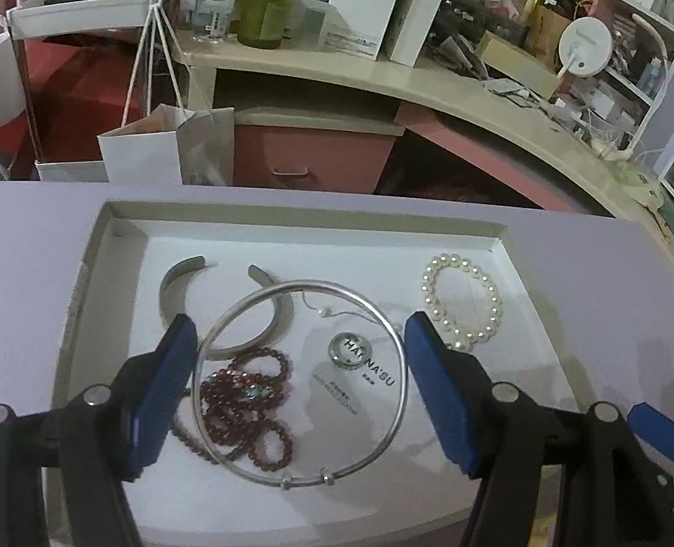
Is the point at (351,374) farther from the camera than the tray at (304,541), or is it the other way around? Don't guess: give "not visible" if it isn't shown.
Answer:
the point at (351,374)
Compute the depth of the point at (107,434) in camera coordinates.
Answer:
~62 millimeters
